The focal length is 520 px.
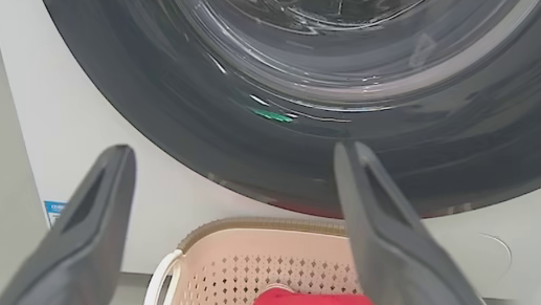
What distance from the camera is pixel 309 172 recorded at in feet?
1.379

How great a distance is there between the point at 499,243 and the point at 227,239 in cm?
26.6

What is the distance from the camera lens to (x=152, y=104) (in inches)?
15.76

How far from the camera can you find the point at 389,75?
414mm

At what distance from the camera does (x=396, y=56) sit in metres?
0.418

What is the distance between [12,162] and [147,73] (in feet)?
1.511

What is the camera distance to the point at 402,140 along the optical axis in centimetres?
40.7

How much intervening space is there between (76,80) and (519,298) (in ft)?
1.662

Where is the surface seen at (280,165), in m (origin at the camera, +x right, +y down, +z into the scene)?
(0.009, 0.010, 0.420)

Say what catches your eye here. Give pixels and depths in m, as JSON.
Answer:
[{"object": "basket", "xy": [206, 289], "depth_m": 0.525}]

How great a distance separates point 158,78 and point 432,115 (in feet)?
0.693

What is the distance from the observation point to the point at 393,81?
41.1 cm

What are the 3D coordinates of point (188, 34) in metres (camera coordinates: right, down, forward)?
(-0.063, -0.092, 0.392)

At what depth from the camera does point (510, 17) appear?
371mm

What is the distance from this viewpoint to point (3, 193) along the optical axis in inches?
27.32
